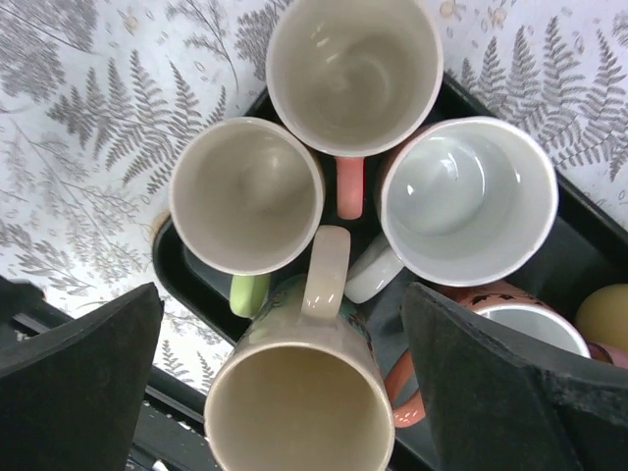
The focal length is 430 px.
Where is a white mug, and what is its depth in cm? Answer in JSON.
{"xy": [467, 196], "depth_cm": 29.6}
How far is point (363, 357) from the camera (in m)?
0.203
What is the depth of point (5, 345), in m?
0.385
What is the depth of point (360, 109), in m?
0.295
